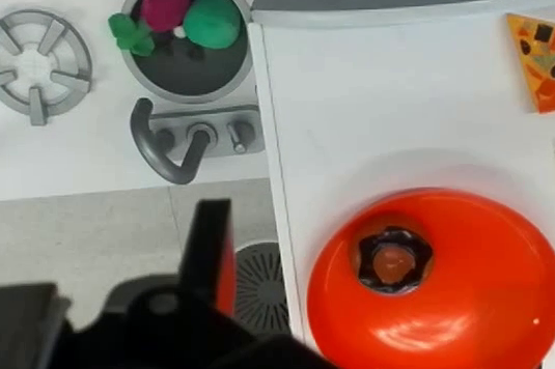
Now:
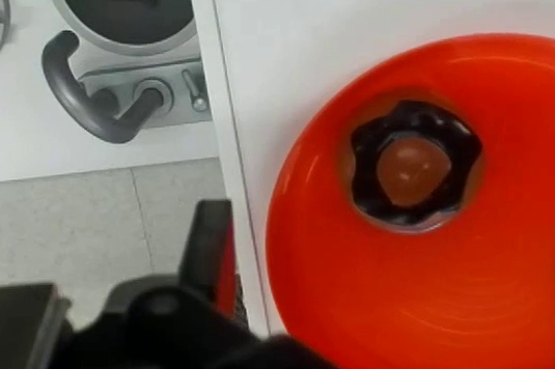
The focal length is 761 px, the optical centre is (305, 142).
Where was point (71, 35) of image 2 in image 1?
[146, 102]
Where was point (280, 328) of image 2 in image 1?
[311, 342]
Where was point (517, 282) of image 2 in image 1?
[454, 320]
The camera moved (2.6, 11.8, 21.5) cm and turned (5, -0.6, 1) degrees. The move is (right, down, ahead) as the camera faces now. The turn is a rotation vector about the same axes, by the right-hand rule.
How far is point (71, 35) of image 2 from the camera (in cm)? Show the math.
In image 1: (146, 102)
Lens distortion: small
With the camera's turn undone = (146, 102) rotated by (-5, 0.6, -1) degrees = (154, 171)
Shift in y = 171 - 35 = 136 px
Pixels from centre = 171 - 142 = 29 px
Depth = (focal length * move down - pixels from centre * move ahead) / shift = (761 * 11.8 - 29 * 21.5) / 136 = (8979.8 - 623.5) / 136 = 8356.3 / 136 = 61.4 cm
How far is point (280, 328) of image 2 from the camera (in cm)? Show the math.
In image 1: (311, 342)
Lens distortion: small
With the camera's turn undone = (311, 342) rotated by (-5, 0.6, -1) degrees = (323, 415)
Shift in y = 415 - 328 = 87 px
Pixels from centre = 415 - 142 = 273 px
Depth = (focal length * move down - pixels from centre * move ahead) / shift = (761 * 11.8 - 273 * 21.5) / 87 = (8979.8 - 5869.5) / 87 = 3110.3 / 87 = 35.8 cm
